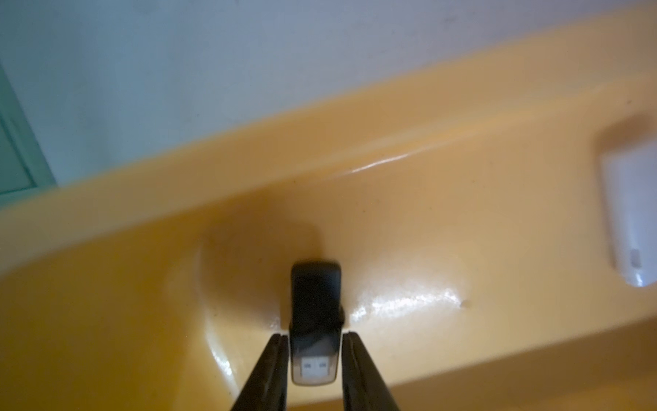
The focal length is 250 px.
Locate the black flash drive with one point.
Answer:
(315, 293)

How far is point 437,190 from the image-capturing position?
9.0 centimetres

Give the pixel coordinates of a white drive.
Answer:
(637,213)

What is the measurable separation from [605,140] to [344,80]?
0.092 m

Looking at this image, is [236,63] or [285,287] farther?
[285,287]

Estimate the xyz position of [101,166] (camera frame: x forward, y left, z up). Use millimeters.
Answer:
(83, 80, 13)

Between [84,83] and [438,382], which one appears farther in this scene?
[438,382]

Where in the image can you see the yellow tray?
[310, 129]

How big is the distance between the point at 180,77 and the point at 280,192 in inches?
1.85

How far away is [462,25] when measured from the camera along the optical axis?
0.077m

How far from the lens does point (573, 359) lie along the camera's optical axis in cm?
11.1

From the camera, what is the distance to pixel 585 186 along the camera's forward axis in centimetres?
9.2

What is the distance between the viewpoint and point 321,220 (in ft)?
0.302

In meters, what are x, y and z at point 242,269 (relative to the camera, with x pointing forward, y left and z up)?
(0.096, 0.034, -0.024)

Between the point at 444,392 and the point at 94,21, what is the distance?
187 millimetres

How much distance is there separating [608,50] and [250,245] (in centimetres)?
13.3

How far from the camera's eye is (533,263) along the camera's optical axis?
99mm

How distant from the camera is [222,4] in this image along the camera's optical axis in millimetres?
72

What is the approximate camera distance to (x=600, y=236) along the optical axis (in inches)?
3.82
